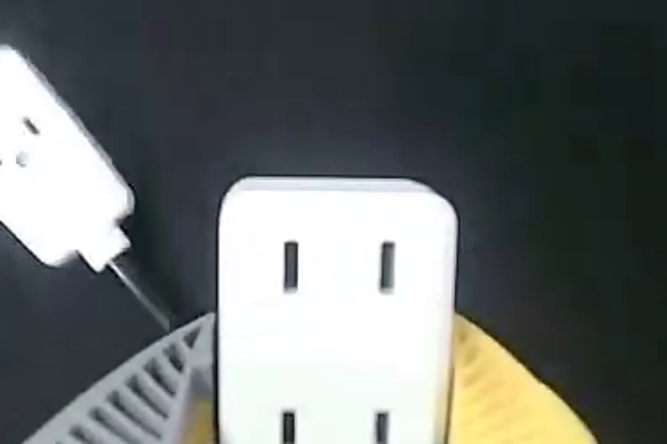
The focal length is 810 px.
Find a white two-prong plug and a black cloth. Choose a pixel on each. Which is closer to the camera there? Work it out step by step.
White two-prong plug: at (334, 266), depth ~ 10.9 cm
Black cloth: at (591, 15), depth ~ 22.6 cm
Compare the depths: 10.9 < 22.6
Answer: white two-prong plug
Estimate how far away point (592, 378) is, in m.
0.223
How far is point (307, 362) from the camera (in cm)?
11.1
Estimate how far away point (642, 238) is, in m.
0.225
